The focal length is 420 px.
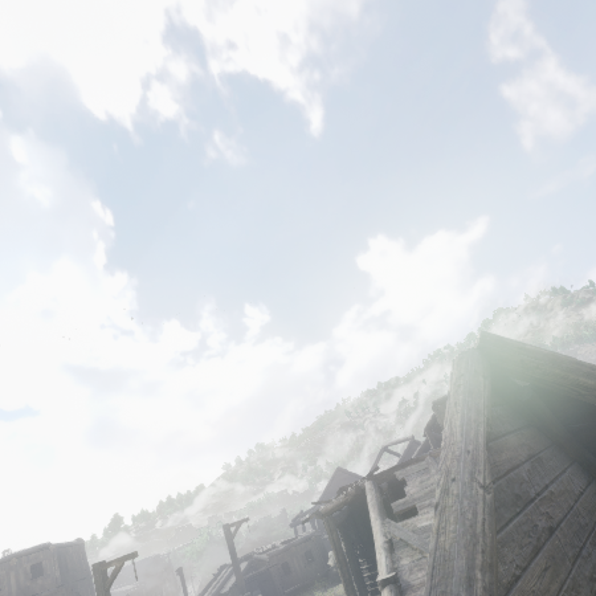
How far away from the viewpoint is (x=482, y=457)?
339 cm

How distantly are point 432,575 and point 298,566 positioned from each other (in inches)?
1398

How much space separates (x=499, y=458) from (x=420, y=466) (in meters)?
12.1

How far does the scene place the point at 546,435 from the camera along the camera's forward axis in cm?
560

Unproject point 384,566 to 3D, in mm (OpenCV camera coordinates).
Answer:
(2420, 7521, 10886)

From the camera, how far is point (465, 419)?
3.82 m

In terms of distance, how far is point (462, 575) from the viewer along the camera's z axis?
2.46 m

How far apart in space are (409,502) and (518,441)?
10088 mm

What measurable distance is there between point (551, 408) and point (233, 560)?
21.3 metres

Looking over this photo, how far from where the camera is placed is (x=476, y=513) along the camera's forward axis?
288 centimetres

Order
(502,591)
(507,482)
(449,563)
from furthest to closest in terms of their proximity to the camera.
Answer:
(507,482) → (502,591) → (449,563)

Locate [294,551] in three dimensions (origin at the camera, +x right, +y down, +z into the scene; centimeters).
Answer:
(-22, 2095, 3250)

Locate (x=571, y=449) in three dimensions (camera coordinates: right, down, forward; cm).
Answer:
(401, 227, 580)

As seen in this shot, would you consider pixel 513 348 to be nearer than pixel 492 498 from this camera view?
No

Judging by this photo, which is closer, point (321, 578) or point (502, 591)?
point (502, 591)

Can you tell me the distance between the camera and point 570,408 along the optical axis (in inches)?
215

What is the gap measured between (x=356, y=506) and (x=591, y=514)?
1645cm

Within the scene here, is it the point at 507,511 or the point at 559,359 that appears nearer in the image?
the point at 507,511

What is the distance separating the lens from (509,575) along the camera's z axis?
3126 millimetres

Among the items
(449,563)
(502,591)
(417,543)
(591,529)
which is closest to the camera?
(449,563)

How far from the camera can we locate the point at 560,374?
4642 millimetres

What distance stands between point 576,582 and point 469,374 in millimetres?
2290

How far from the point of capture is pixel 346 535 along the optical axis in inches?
679
